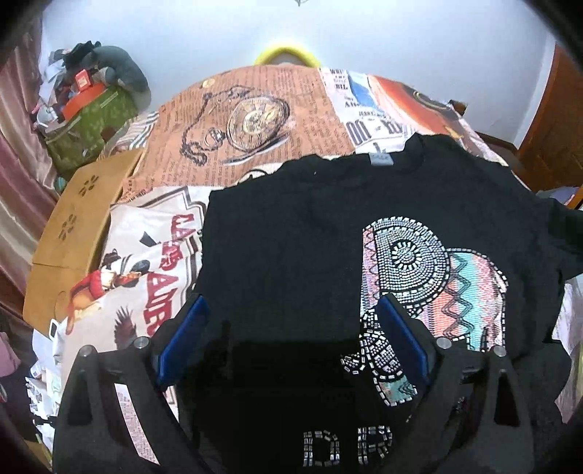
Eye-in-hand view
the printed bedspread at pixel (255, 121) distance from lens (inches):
14.6
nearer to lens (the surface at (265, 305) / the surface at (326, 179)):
surface at (265, 305)
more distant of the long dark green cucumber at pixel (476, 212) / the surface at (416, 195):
no long dark green cucumber in this image
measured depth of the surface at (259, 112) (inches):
14.7
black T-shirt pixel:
(291, 248)
